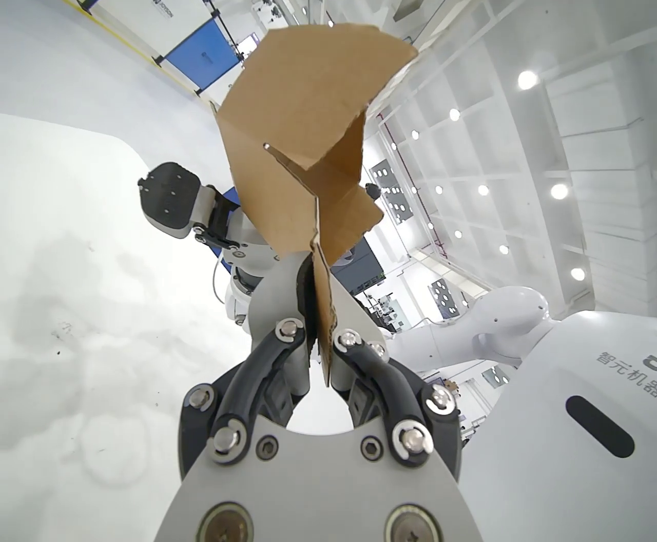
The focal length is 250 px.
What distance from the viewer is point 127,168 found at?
0.500 metres

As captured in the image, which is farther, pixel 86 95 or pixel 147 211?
pixel 86 95

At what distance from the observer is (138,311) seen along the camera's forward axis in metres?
0.359

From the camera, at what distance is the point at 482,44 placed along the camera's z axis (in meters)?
4.619

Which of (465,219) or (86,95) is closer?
(86,95)

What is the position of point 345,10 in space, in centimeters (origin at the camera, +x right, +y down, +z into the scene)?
(63.7, -678.0, 577.3)

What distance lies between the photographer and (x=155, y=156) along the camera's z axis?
6.625 ft

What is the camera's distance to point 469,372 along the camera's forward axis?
6031 millimetres

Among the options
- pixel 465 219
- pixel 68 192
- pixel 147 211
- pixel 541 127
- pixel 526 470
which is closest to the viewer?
pixel 147 211

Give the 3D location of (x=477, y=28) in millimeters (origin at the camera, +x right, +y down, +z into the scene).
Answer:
(3231, -5103, 4538)

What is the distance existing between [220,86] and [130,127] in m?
3.531

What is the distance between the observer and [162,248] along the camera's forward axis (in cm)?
47.7

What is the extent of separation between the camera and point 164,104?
276.0 centimetres

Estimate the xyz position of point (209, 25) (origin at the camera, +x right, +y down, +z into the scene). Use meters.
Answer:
(-1.534, -3.497, 3.144)

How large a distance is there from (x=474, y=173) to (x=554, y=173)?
1.721m

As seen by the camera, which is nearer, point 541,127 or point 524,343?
point 524,343

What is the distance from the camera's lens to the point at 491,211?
594.6 centimetres

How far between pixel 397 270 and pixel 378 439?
7860 mm

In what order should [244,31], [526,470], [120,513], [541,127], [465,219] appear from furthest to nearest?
[465,219] > [244,31] > [541,127] > [526,470] > [120,513]

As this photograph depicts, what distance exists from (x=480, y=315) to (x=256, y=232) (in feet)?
1.430

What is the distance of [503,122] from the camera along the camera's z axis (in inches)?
190.27

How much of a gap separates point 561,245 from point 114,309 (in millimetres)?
7250

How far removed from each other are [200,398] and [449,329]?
50.3 cm
